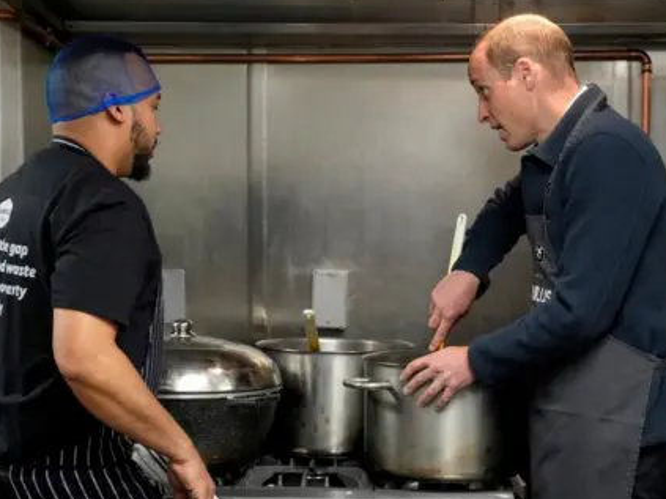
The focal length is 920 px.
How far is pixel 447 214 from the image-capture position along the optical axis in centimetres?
227

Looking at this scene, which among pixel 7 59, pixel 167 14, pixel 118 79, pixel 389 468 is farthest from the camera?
pixel 167 14

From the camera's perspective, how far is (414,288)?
89.7 inches

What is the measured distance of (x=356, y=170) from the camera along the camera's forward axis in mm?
2277

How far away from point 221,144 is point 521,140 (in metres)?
0.90

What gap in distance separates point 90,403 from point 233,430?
1.47ft

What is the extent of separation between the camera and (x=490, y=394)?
1599 millimetres

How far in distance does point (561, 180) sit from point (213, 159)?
1.04 meters

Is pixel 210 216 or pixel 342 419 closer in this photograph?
pixel 342 419

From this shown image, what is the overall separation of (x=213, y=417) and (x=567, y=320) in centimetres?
64

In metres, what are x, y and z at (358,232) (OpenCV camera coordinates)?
(0.06, -0.04, 2.28)

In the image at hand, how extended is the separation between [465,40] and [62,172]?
1224mm

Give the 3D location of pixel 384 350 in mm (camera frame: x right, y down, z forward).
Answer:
(110, 213, 1939)

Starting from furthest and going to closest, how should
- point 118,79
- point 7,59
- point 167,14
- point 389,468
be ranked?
1. point 167,14
2. point 7,59
3. point 389,468
4. point 118,79

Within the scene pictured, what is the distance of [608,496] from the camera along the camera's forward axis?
1.48 meters

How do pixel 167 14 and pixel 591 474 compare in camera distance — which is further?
pixel 167 14

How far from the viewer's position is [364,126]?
7.46ft

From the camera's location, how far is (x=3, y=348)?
4.43 feet

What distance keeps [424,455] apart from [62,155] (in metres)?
0.78

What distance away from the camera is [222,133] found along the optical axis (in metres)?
2.30

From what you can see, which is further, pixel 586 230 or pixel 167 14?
pixel 167 14

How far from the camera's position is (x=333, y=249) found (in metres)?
2.29

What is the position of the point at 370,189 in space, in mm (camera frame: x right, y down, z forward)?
(94, -149, 2278)
